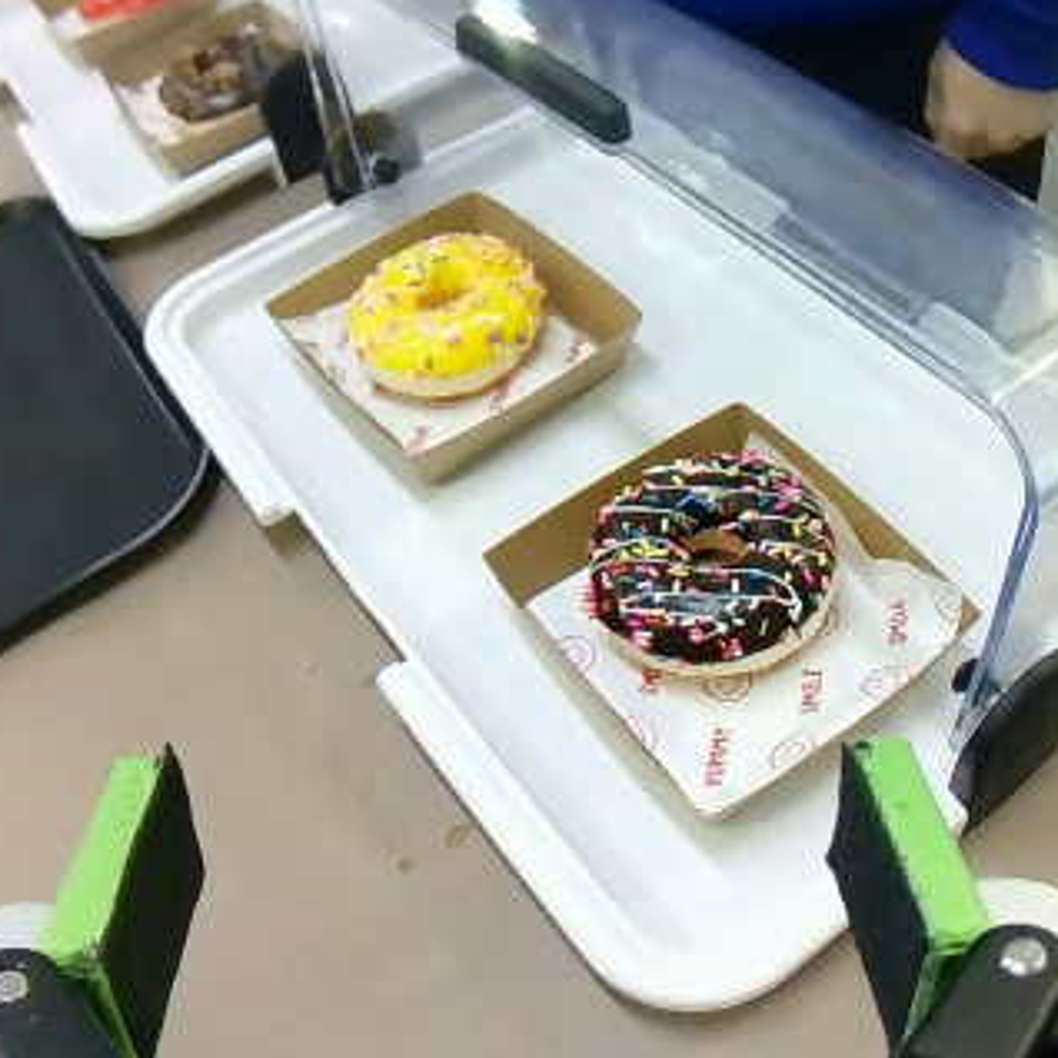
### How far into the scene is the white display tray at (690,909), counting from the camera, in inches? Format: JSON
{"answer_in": 15.1}

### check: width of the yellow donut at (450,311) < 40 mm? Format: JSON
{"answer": false}

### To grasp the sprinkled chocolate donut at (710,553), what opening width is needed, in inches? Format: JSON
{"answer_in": 3.5}

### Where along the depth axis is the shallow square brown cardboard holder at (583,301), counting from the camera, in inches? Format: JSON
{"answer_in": 22.2}

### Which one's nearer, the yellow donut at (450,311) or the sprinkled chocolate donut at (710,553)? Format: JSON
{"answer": "sprinkled chocolate donut"}

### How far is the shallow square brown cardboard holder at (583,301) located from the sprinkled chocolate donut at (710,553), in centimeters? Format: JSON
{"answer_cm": 16.6}

